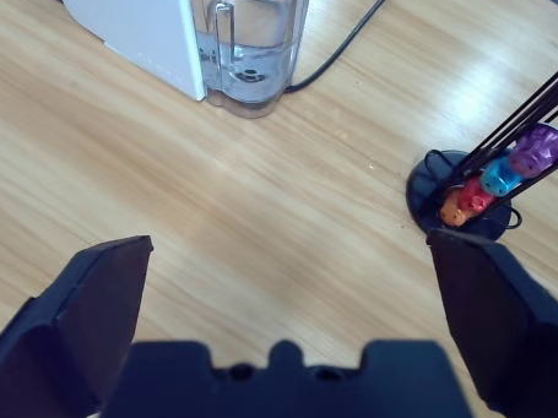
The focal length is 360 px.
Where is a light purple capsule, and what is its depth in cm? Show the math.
Position in the image: (542, 146)
Edges: (525, 134), (549, 166)
Span in the image = sqrt((549 - 525)^2 + (166 - 134)^2) = 40 px
Physical span ≈ 2.7 cm
Distance from the camera = focal length * physical span / span in the image = 360 * 2.7 / 40 = 24.3 cm
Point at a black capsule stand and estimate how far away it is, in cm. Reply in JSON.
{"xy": [431, 172], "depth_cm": 37.6}
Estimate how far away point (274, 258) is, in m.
0.35
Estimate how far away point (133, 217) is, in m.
0.34
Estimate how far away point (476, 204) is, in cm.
30.8
